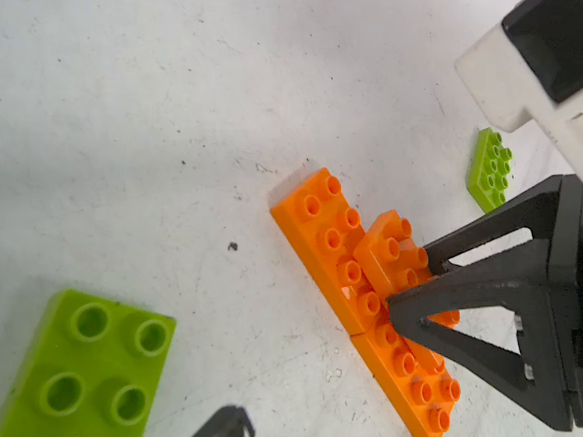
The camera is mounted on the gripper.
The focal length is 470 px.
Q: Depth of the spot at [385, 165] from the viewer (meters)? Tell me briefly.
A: It's 0.259 meters away.
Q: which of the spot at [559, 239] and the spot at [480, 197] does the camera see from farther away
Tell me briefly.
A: It's the spot at [480, 197].
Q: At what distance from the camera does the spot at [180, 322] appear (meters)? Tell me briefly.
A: It's roughly 0.169 meters from the lens.
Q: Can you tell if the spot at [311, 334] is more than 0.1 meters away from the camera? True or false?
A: True.
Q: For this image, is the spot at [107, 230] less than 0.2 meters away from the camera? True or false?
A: True.
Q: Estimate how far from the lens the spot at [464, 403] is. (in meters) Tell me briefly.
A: It's about 0.254 meters away.
